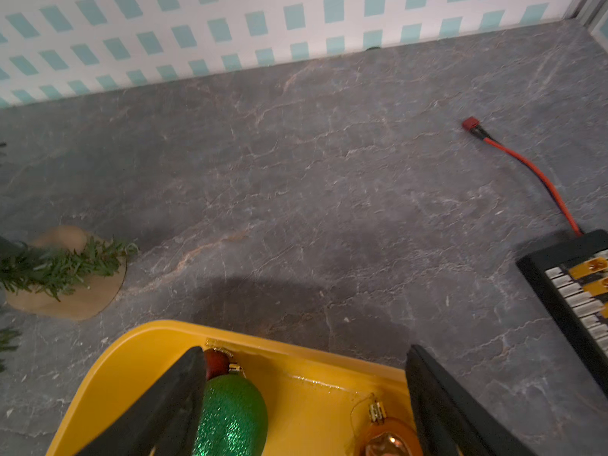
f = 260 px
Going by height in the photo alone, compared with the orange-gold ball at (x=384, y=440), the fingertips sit higher.
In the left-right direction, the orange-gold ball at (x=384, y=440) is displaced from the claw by 4.1 centimeters right.
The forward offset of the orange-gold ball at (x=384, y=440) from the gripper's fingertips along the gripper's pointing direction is 2.0 centimeters.
